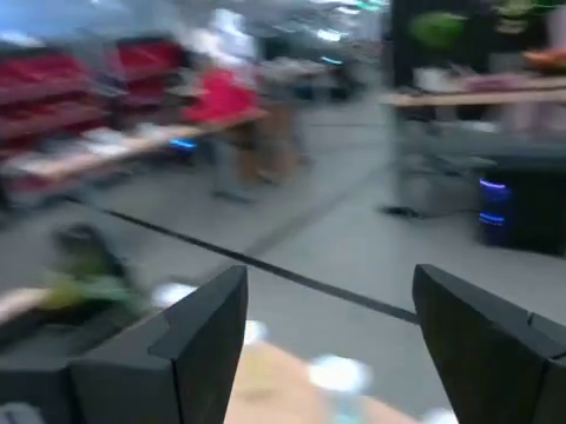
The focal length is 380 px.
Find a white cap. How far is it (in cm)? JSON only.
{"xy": [340, 375], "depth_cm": 23.2}
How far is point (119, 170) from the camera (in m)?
4.896
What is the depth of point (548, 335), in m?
0.065
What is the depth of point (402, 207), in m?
2.785
